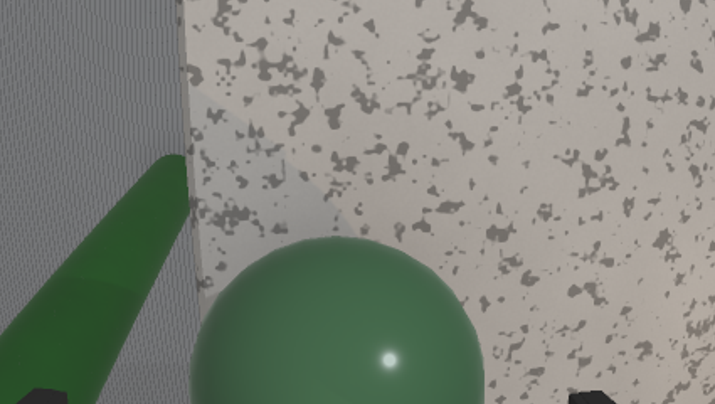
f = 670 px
estimated depth of the ball at (x=337, y=382) ... 10 cm
camera range to pixel (x=238, y=165) ... 14 cm
distance between pixel (x=692, y=106) and the ball at (x=337, y=382) ... 11 cm
measured depth of pixel (x=261, y=271) ... 11 cm
nearer item, pixel (x=95, y=261) vs pixel (x=692, y=106) ... pixel (x=692, y=106)
